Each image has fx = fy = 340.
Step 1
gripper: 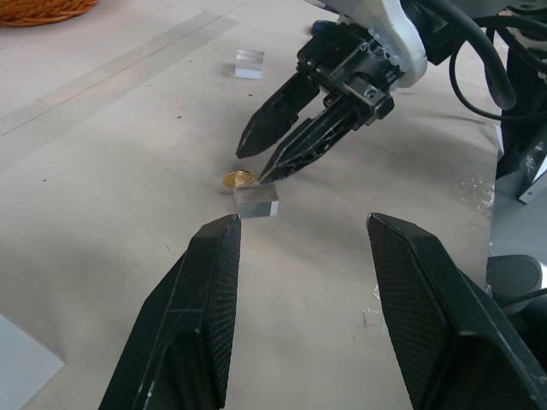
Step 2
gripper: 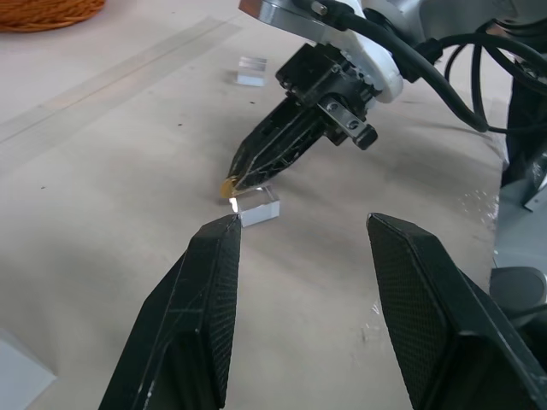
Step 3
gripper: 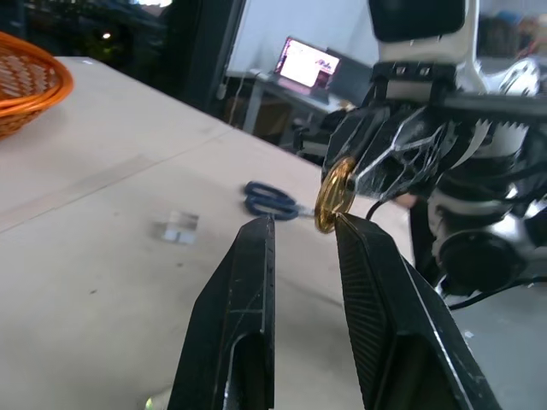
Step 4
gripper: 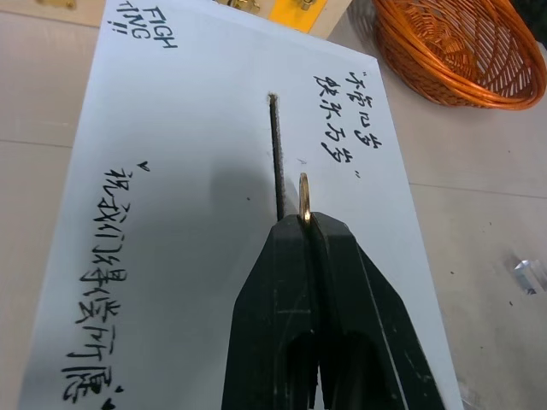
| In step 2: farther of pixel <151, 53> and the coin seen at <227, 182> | pixel <151, 53> |
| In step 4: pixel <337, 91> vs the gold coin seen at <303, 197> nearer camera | the gold coin seen at <303, 197> |
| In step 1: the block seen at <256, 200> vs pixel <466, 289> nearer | pixel <466, 289> |
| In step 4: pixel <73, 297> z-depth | 3.2 inches |
